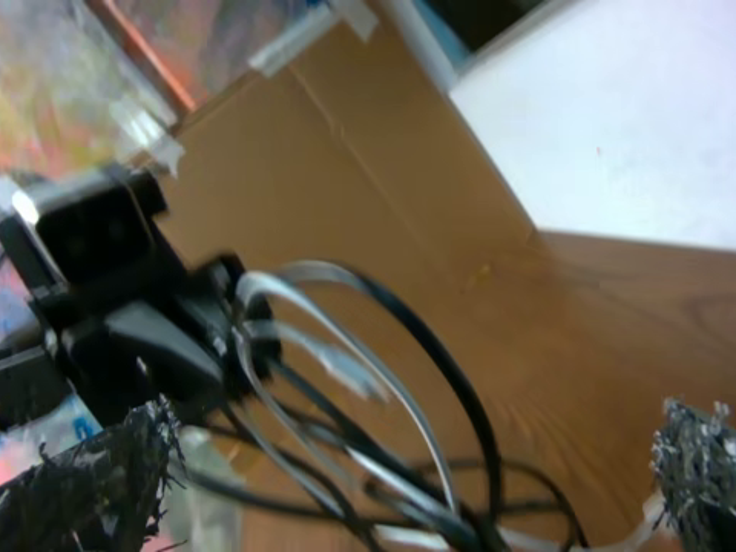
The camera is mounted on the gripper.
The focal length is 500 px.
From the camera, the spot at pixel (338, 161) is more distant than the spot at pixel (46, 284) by 0.67 meters.
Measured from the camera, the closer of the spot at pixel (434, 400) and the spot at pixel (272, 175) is the spot at pixel (434, 400).
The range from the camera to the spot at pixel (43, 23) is 0.88 meters.
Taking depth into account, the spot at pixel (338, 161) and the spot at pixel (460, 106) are 0.28 meters apart.
